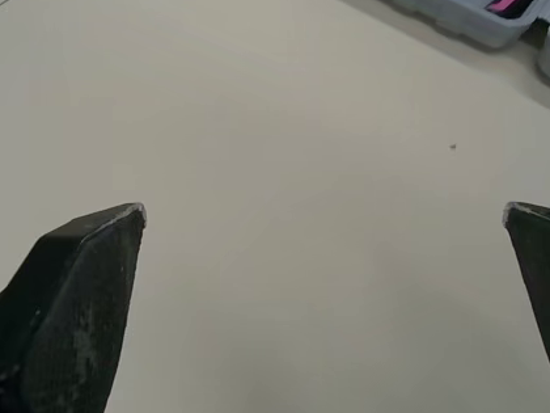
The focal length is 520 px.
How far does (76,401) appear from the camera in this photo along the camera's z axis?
0.070 m

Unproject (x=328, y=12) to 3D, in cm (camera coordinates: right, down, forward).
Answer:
(2.8, -10.2, 26.4)

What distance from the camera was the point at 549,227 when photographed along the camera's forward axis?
0.282ft

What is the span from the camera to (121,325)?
8.9 cm

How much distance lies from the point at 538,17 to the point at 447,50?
0.047m

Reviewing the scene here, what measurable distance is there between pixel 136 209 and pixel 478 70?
0.681 feet

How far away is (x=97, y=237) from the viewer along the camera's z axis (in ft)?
0.257

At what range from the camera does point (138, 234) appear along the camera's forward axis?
0.328 feet

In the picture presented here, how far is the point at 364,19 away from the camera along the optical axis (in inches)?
10.35

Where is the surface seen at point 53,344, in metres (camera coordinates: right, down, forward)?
(-0.027, 0.016, 0.063)

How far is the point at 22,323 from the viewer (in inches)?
2.44

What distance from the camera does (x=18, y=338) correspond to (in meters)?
0.060

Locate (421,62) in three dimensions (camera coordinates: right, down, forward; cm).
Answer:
(7.3, -7.1, 25.0)

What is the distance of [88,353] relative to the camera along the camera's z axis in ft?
0.241
